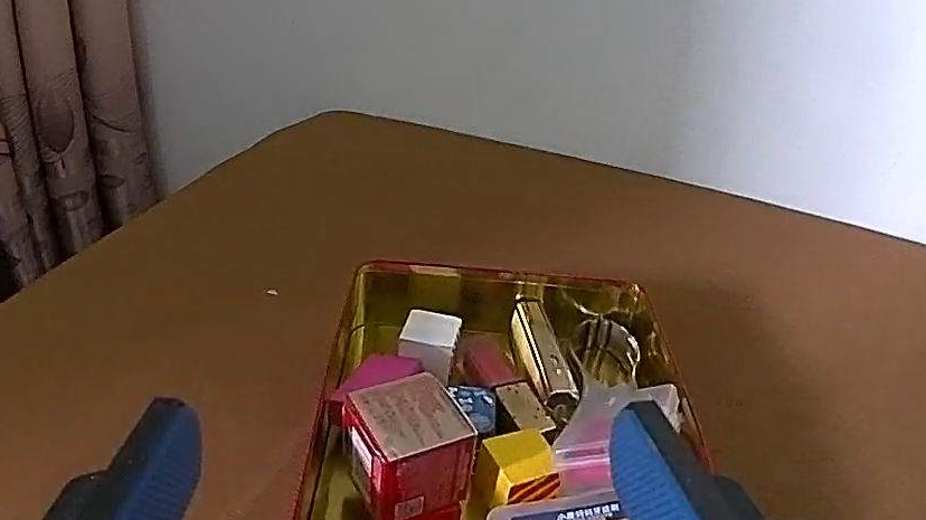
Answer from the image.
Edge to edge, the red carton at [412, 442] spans 5.7 cm.
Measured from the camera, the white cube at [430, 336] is 39.3 cm away.
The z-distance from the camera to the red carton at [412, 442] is 28.4 cm.
